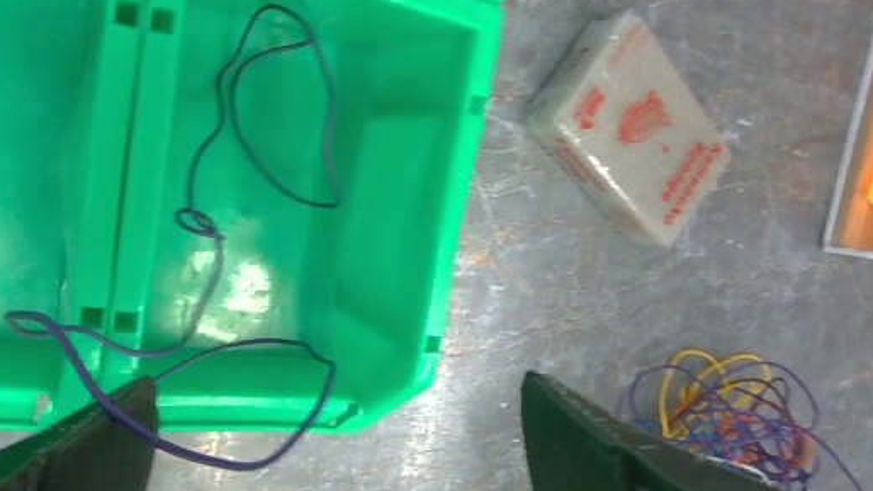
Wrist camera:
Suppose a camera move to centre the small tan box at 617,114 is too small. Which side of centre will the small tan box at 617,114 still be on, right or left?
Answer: Right.
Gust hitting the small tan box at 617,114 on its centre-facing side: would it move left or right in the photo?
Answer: Right.
